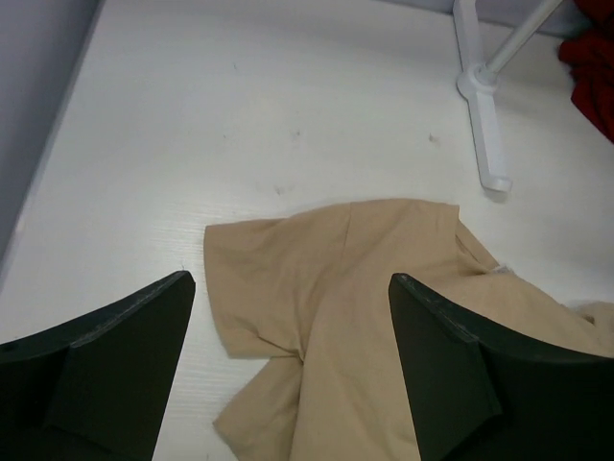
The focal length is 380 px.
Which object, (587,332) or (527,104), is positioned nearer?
(587,332)

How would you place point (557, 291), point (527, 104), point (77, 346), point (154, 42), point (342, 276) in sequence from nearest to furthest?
1. point (77, 346)
2. point (342, 276)
3. point (557, 291)
4. point (154, 42)
5. point (527, 104)

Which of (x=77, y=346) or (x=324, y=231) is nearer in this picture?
(x=77, y=346)

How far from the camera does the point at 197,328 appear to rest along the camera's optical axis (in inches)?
15.39

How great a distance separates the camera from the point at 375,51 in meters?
0.569

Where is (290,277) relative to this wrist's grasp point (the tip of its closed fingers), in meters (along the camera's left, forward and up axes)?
(0.009, 0.269, -0.028)

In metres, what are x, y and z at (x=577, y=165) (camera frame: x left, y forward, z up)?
(-0.407, 0.550, 0.105)

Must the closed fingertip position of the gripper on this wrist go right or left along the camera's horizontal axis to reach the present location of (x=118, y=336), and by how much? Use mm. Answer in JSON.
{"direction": "left", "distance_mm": 39}

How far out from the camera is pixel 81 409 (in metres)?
0.076

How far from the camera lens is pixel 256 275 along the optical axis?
416mm

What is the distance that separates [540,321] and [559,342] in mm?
29

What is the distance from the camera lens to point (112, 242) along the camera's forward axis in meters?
0.409

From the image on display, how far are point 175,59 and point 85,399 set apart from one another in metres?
0.526

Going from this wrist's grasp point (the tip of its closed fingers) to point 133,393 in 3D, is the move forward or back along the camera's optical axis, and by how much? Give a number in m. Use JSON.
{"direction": "back", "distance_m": 0.050}

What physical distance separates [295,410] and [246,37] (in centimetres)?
49.5

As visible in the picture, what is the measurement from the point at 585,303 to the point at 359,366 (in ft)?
1.029

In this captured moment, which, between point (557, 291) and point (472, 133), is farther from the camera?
point (472, 133)

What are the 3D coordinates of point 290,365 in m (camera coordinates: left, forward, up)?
(0.013, 0.389, -0.134)

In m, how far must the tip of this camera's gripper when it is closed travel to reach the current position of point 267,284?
0.268

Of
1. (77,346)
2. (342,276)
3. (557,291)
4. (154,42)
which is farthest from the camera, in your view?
(154,42)

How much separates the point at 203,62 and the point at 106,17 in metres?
0.150

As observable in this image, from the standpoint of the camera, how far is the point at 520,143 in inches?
21.59

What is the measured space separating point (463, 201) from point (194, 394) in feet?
1.315

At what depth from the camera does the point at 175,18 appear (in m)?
0.531

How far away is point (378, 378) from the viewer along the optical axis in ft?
1.297

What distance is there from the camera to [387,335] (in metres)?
0.407

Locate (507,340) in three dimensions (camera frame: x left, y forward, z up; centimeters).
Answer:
(-4.3, 7.8, -2.2)
